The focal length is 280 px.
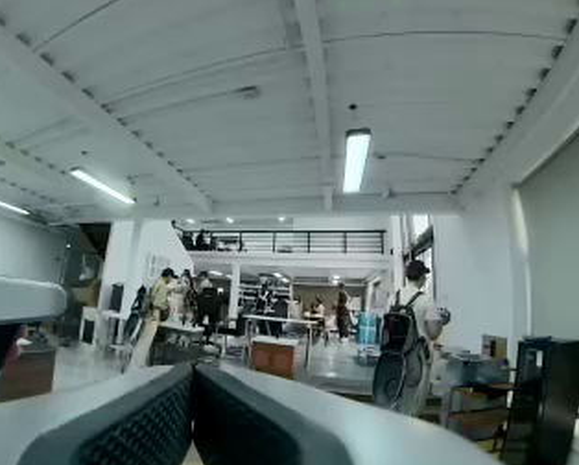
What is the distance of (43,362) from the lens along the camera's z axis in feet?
4.24

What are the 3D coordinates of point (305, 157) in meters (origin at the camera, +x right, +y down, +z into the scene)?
(0.201, -0.862, 3.237)

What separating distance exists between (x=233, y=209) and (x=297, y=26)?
10.967 ft

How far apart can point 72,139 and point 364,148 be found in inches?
120.92

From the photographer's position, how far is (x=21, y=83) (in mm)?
1461

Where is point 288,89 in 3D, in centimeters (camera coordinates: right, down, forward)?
(3.7, -114.5, 212.4)

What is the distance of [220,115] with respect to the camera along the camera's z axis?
2.39 m

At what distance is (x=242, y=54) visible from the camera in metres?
1.73

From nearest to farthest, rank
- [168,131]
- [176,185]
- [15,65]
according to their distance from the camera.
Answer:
[15,65] < [168,131] < [176,185]

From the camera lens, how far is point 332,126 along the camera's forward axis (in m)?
2.64

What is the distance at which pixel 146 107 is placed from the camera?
7.076 feet

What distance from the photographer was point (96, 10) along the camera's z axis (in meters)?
1.14

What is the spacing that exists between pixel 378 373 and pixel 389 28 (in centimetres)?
261.2

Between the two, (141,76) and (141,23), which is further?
(141,76)

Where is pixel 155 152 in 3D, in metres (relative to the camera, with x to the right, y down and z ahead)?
(-1.539, -0.965, 2.919)

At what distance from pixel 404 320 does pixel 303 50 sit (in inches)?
87.18

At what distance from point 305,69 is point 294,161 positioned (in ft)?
4.77

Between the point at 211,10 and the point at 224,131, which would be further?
the point at 224,131

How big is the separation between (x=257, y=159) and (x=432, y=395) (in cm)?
384.5

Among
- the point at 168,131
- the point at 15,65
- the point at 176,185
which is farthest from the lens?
the point at 176,185

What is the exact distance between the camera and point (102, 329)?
3.87 m

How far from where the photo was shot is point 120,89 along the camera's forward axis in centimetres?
186.8

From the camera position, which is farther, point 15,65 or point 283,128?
point 283,128
